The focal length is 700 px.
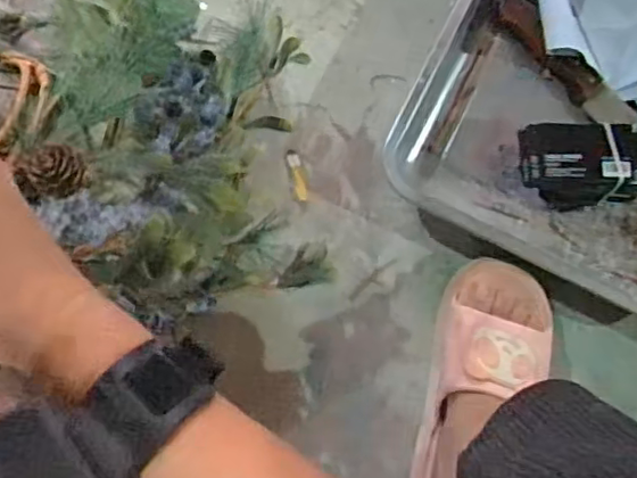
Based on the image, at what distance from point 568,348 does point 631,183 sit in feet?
0.587

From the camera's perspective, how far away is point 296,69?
0.668 meters

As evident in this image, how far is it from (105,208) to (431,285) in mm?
336

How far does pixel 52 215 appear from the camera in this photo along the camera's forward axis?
1.299 ft

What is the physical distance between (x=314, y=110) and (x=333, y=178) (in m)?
0.067

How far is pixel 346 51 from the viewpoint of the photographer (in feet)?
2.188

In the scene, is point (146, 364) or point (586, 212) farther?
point (586, 212)

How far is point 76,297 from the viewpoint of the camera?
0.953 ft

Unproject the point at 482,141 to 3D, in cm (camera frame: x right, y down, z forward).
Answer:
(15.9, -9.4, 65.7)

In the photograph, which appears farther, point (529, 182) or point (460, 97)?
point (460, 97)

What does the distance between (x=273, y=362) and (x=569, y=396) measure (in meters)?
0.308

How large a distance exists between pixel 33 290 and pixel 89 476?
7.6 centimetres

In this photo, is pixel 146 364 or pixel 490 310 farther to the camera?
pixel 490 310

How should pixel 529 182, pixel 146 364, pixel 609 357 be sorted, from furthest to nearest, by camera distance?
pixel 609 357 → pixel 529 182 → pixel 146 364

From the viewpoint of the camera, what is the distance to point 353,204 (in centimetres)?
66.5

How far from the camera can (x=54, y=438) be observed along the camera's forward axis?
259mm

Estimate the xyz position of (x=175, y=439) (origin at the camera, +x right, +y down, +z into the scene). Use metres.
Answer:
(-0.054, 0.077, 0.275)

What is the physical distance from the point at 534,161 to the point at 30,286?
43.0 cm

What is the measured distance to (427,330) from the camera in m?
0.650

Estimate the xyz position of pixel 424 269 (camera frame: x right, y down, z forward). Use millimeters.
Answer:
(101, 28, 655)

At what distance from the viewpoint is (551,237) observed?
2.134ft

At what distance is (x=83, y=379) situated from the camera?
0.933ft

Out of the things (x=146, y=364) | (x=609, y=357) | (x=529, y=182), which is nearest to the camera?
(x=146, y=364)
